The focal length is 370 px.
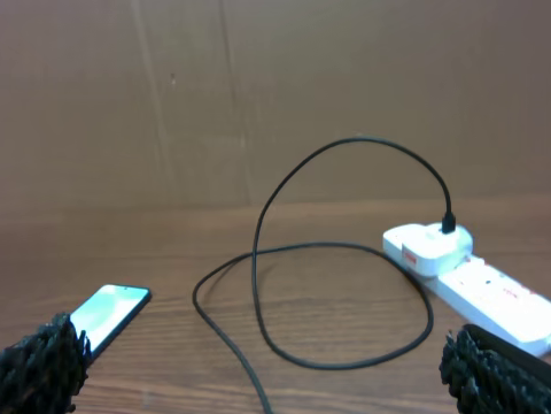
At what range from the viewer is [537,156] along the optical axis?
561mm

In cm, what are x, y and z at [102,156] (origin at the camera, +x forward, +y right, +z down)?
(68.1, -31.7, -9.2)

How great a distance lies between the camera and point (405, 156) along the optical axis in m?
0.593

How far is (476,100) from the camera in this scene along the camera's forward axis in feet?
1.788

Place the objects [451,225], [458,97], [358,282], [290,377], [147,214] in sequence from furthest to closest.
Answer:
1. [147,214]
2. [458,97]
3. [358,282]
4. [451,225]
5. [290,377]

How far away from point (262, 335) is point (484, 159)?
442 mm

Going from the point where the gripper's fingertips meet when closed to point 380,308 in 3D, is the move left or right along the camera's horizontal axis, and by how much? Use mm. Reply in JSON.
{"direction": "right", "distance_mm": 110}

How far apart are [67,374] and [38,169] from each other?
2.491 ft

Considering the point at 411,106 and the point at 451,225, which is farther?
the point at 411,106

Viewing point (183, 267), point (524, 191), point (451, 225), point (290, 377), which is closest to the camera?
point (290, 377)

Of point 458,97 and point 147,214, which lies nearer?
point 458,97

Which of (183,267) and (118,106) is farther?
(118,106)

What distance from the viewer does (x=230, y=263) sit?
1.627 feet

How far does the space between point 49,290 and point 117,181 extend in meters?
0.257

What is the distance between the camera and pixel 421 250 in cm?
38.3

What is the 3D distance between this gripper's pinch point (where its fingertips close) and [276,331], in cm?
29.7

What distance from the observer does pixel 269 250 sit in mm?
518

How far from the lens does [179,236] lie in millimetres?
590

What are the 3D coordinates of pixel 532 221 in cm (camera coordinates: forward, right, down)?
(50.2, 34.8, 1.9)

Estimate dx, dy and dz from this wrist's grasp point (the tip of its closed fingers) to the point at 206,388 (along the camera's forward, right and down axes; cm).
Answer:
(23.2, -6.1, 12.4)

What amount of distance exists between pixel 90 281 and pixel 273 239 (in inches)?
10.16

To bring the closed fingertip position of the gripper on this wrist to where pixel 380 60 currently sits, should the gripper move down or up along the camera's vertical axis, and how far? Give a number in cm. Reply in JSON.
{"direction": "up", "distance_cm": 25.0}

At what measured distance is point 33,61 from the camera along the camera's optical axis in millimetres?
631

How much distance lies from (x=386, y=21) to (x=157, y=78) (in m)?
0.364

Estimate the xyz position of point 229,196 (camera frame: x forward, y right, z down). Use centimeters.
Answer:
(67.1, -8.3, -2.0)

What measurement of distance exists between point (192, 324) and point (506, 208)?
0.468 meters

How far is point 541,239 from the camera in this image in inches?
18.17
